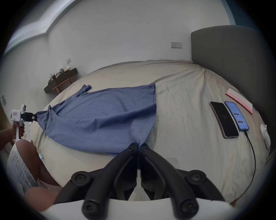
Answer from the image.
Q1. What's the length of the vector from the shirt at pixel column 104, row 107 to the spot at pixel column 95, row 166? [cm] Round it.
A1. about 22 centimetres

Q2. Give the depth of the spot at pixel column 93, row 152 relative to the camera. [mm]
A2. about 170 millimetres

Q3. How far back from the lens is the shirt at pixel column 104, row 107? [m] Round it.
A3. about 0.30 metres

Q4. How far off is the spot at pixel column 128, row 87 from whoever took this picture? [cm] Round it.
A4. about 41 centimetres

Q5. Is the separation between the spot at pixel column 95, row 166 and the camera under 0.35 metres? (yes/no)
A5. yes

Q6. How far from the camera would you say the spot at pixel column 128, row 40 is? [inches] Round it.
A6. about 38 inches

